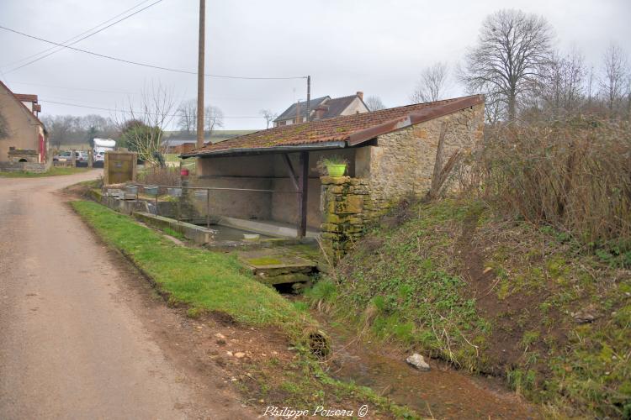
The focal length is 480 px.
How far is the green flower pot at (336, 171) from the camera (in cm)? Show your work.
Opposite edges: (326, 169), (346, 169)
True span: about 38.3 cm
Span in pixels = 346 - 326 = 20 px
Depth = focal length * true span / span in pixels = 480 * 38.3 / 20 = 919.2 cm
